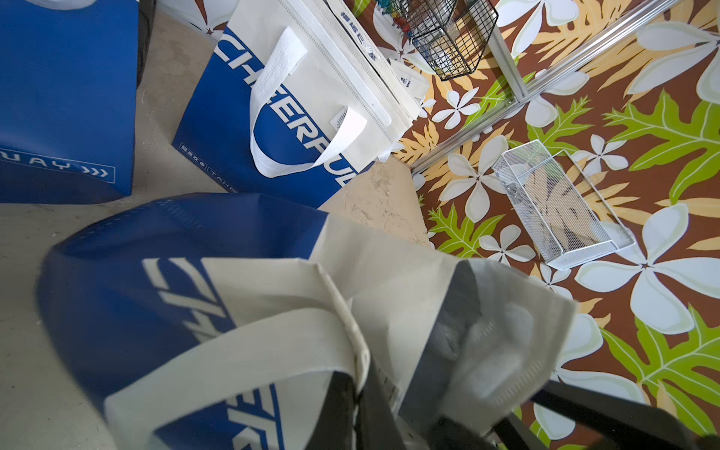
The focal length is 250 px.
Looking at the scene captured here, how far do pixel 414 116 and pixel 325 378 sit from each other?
0.854ft

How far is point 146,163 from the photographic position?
0.325m

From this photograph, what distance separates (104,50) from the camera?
0.192m

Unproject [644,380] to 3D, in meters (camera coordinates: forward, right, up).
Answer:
(0.479, 0.545, -0.284)

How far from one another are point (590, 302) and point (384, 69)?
0.649 metres

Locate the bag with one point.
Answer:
[164,280]

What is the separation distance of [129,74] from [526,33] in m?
0.782

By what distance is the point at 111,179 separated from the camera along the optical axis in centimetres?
20.8

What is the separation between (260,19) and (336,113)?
104mm

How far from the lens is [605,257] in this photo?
55.6 centimetres

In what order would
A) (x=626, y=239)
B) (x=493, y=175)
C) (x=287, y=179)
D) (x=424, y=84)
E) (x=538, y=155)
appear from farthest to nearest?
(x=493, y=175), (x=538, y=155), (x=626, y=239), (x=424, y=84), (x=287, y=179)

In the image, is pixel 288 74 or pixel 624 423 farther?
pixel 288 74

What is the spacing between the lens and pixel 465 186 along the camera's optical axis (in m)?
0.841

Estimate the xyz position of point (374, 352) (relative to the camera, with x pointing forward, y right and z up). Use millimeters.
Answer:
(122, 8, -59)

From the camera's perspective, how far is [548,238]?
20.58 inches

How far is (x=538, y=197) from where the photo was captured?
67.7 cm

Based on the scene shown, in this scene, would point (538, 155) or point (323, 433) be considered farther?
point (538, 155)

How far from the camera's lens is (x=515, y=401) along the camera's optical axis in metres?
0.108
